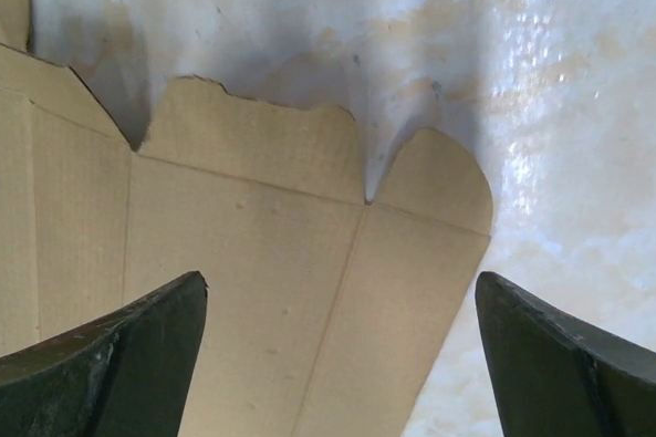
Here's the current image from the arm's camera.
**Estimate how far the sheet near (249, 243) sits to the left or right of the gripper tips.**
41 mm left.

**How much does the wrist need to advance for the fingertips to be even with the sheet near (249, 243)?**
Approximately 43 mm.

